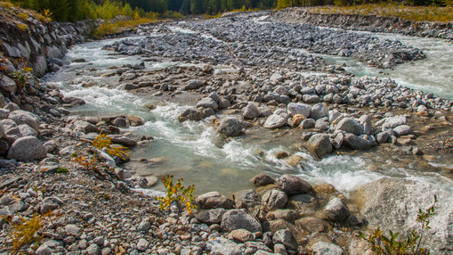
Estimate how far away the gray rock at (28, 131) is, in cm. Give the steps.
Opposite edges: (18, 130), (36, 131)
Physical size ≈ 35.1 cm
Apparent size = √((36 - 18)² + (131 - 130)²) = 18 px
Focal length ≈ 290 px
Depth = focal length × physical size / apparent size = 290 × 35.1 / 18 = 565.5 cm
